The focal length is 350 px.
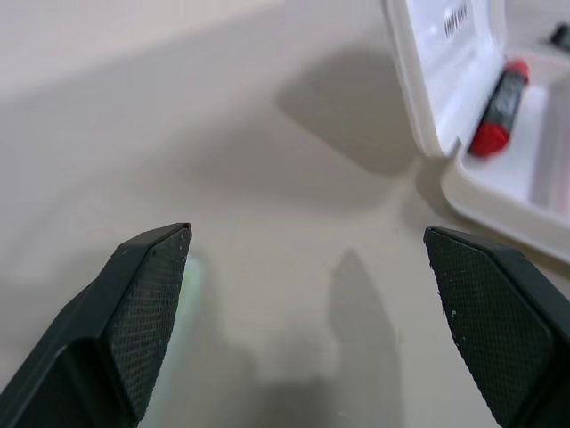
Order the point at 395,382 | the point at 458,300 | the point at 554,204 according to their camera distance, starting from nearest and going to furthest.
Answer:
the point at 458,300, the point at 395,382, the point at 554,204

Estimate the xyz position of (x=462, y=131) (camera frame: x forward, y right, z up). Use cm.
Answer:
(17.3, 8.9, 4.2)

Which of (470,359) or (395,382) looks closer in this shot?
(470,359)

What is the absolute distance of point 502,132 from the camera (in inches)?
7.45

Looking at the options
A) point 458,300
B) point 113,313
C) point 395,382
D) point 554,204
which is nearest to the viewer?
point 113,313

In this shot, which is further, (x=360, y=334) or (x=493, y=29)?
(x=493, y=29)

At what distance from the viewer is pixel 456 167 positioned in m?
0.16

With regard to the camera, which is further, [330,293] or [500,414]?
[330,293]

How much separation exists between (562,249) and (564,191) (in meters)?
0.07

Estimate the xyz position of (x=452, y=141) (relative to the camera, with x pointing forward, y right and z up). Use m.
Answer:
(0.160, 0.078, 0.034)

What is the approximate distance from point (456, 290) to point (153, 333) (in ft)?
0.23

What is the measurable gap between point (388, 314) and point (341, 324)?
0.02 meters

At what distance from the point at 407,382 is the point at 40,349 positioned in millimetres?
109

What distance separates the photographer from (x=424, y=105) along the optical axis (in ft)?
0.46

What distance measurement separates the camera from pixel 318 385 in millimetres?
118

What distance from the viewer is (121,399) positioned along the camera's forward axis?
0.209 ft

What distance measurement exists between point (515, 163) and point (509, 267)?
0.17 meters

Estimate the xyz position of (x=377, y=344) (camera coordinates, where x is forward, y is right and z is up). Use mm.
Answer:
(128, 34, -47)

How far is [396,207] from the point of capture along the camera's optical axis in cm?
17.3

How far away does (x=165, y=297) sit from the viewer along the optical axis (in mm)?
83

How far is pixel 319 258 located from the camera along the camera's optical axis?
15.1 centimetres

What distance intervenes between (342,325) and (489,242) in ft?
0.22

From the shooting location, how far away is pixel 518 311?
2.50 inches
